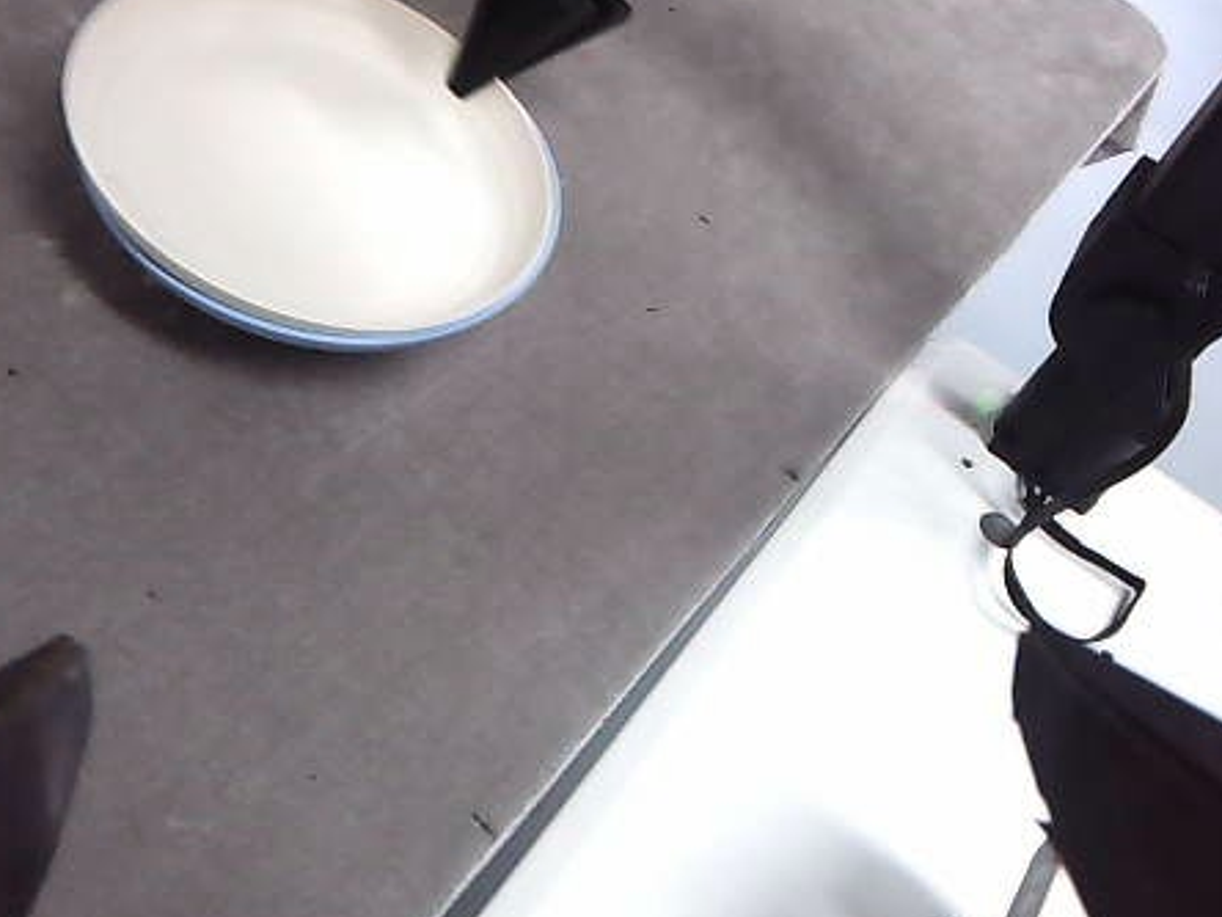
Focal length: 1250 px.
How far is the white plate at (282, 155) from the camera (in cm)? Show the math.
Real size ≈ 21.2 cm
Opposite edges: (67, 62), (548, 254)
Apparent size = √((548 - 67)² + (254 - 62)²) = 518 px
Distance = focal length · real size / apparent size = 1250 · 21.2 / 518 = 51.2 cm
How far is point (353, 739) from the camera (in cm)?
43.0
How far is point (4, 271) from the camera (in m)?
0.509
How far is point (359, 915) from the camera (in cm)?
39.5
